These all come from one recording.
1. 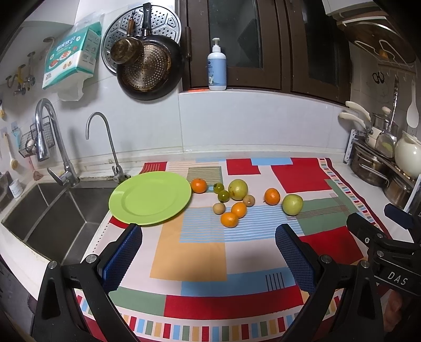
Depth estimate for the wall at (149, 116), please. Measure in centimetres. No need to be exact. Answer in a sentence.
The wall at (149, 116) appears at a camera distance of 50cm.
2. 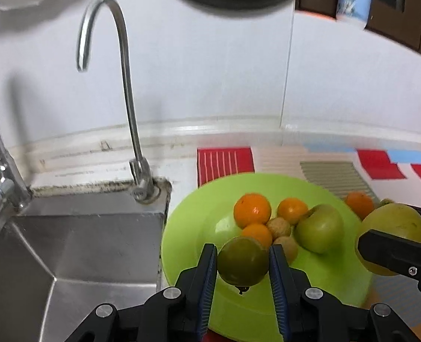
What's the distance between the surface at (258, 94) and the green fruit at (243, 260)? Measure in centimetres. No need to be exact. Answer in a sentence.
The straight-line distance between the surface at (258, 94) and the green fruit at (243, 260) is 30cm.
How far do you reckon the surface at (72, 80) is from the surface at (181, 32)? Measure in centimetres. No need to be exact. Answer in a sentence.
The distance separating the surface at (72, 80) and the surface at (181, 32) is roughly 20cm.
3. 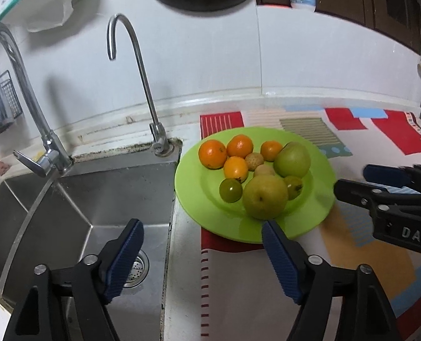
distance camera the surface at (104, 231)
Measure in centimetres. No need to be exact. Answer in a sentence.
The distance from the camera to the surface at (104, 231) is 46cm.
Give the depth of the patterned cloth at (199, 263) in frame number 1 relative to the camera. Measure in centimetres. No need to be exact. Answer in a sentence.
Relative to the camera, the patterned cloth at (199, 263) in frame number 1 sits at a depth of 25cm.
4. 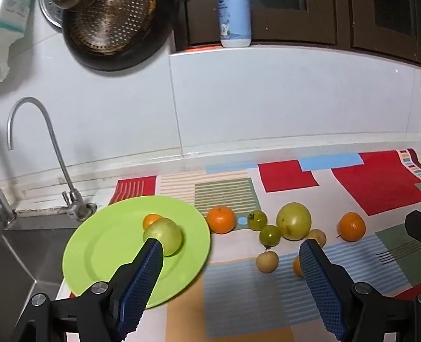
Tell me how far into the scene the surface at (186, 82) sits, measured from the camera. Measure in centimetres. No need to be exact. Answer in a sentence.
Relative to the camera, the surface at (186, 82) sits at a depth of 41cm.
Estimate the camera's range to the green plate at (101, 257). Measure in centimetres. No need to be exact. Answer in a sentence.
The depth of the green plate at (101, 257) is 29cm.
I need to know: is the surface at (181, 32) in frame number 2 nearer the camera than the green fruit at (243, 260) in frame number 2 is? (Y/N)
N
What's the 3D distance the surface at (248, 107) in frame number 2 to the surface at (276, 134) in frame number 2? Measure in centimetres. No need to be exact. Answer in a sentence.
A string stretched from the surface at (248, 107) in frame number 2 to the surface at (276, 134) in frame number 2 would measure 7cm.
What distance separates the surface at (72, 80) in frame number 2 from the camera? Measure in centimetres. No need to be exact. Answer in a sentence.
The distance from the camera to the surface at (72, 80) in frame number 2 is 31cm.
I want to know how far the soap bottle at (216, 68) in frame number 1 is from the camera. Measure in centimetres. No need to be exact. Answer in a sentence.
The camera is separated from the soap bottle at (216, 68) in frame number 1 by 42cm.
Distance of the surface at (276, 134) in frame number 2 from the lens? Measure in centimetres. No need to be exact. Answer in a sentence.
The range from the camera to the surface at (276, 134) in frame number 2 is 37cm.
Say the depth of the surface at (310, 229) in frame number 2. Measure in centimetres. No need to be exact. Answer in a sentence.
From the lens, the surface at (310, 229) in frame number 2 is about 19cm away.
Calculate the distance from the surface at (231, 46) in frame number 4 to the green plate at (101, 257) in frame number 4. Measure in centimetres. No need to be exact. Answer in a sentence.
The distance of the surface at (231, 46) in frame number 4 from the green plate at (101, 257) in frame number 4 is about 42cm.
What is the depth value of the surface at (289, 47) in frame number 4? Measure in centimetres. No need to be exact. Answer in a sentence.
From the lens, the surface at (289, 47) in frame number 4 is about 39cm away.
